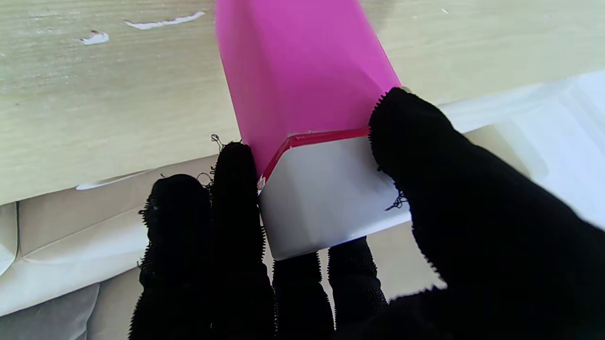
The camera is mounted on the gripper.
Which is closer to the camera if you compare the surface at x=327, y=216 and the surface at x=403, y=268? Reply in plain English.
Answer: Measured from the camera, the closer of the surface at x=327, y=216 and the surface at x=403, y=268 is the surface at x=327, y=216.
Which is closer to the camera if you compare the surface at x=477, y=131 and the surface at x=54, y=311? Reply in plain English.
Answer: Measured from the camera, the closer of the surface at x=477, y=131 and the surface at x=54, y=311 is the surface at x=54, y=311.
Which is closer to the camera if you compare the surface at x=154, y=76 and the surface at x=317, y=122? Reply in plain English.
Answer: Measured from the camera, the closer of the surface at x=154, y=76 and the surface at x=317, y=122 is the surface at x=317, y=122.
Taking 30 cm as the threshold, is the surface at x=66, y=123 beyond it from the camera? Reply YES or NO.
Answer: NO
